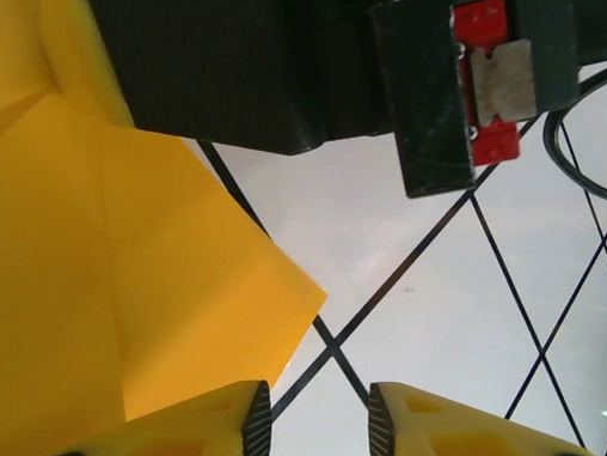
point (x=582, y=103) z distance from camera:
11 in.
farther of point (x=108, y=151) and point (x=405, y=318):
Point (x=405, y=318).
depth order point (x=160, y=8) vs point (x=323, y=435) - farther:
Point (x=323, y=435).
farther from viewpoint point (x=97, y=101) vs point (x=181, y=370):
Point (x=181, y=370).
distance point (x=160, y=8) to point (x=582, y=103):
11 in.
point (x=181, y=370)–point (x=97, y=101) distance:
3 in.
